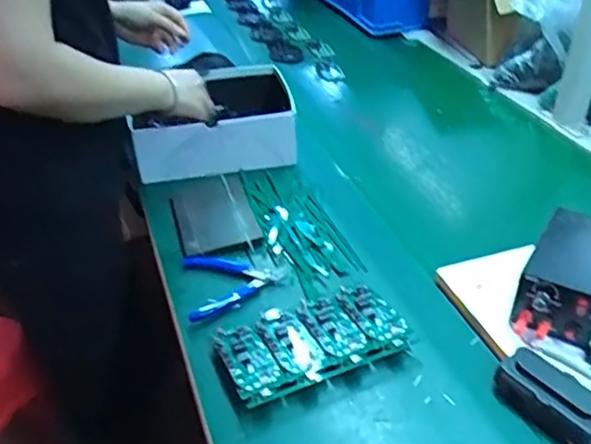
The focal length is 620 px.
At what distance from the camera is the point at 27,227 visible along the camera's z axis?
3.480ft

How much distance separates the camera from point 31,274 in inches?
42.95

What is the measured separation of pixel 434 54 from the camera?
59.69 inches

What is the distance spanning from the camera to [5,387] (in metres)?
1.134

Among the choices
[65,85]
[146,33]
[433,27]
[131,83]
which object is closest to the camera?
[65,85]

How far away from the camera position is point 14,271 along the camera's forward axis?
1.108 metres

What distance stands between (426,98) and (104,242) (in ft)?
2.976

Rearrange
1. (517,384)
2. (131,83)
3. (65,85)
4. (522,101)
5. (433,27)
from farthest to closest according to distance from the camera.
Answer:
(433,27)
(522,101)
(131,83)
(65,85)
(517,384)

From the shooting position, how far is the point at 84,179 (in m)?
0.997

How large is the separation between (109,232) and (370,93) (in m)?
0.760

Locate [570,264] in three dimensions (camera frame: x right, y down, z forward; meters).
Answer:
(0.282, 0.043, 0.630)

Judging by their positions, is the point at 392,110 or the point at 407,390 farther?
the point at 392,110

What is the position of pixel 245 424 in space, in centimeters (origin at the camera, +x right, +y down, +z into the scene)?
(-4.7, 19.1, 58.0)

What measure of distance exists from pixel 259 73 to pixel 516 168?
56.7 centimetres

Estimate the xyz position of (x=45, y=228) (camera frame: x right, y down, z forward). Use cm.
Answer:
(-43.6, 1.2, 107.4)

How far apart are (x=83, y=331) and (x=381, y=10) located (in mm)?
937

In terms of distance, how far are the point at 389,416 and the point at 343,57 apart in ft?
3.352

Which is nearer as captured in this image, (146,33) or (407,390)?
(407,390)

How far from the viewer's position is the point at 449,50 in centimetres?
151.8

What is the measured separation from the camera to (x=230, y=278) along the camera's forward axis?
73.3 cm

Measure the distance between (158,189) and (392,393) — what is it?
50.2 centimetres

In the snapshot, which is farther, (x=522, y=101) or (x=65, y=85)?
(x=522, y=101)

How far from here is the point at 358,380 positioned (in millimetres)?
628
